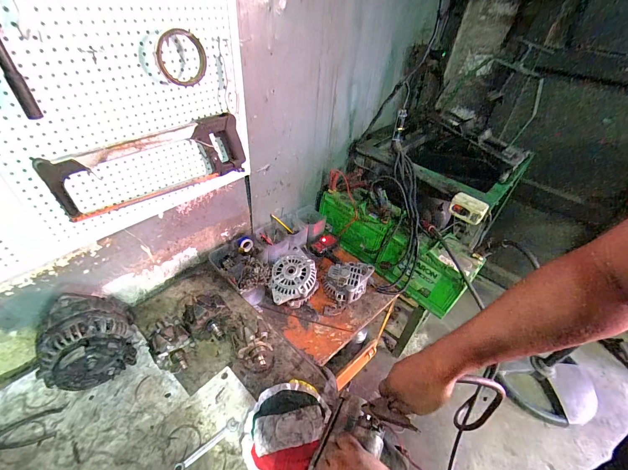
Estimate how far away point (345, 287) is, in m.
0.942
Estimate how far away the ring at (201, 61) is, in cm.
53.9
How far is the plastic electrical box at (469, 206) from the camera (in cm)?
95.0
